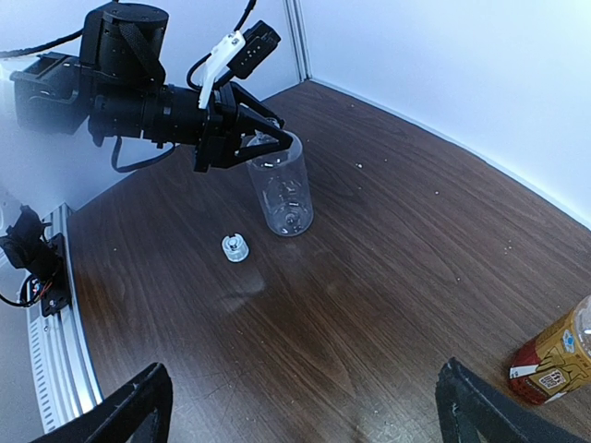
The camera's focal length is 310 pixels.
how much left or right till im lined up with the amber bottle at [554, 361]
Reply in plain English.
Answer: 218 millimeters to the right or so.
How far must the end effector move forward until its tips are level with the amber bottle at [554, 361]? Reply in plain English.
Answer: Approx. 62 millimeters.
